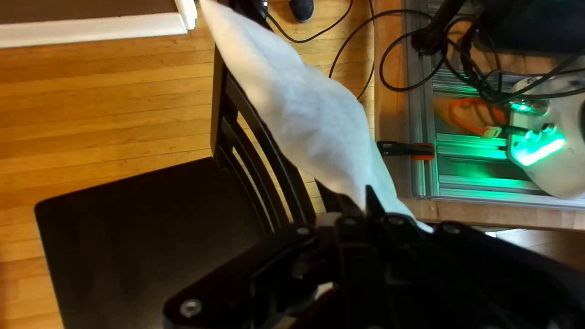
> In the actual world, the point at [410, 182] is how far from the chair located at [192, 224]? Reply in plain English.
About 526 millimetres.
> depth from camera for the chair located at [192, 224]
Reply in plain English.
817 millimetres, roughly.
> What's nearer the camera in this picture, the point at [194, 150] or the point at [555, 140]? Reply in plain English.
Looks like the point at [555, 140].
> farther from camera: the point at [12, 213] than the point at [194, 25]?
No
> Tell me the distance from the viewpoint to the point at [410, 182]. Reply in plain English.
The camera is 555 millimetres from the point at [410, 182].
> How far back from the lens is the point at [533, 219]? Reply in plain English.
Roughly 583 millimetres from the viewpoint.
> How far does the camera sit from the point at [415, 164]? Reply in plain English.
I'd say 557 millimetres.
